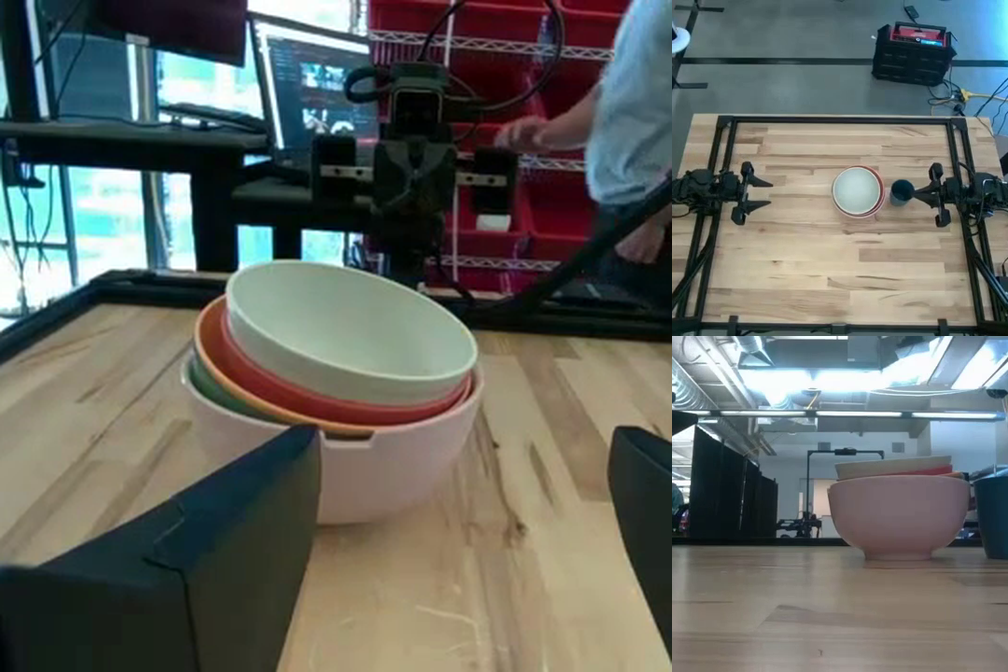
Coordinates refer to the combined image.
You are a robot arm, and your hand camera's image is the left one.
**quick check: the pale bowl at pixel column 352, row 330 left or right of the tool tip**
Left, judging by the image.

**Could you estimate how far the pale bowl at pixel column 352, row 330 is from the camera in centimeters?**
Roughly 42 cm.

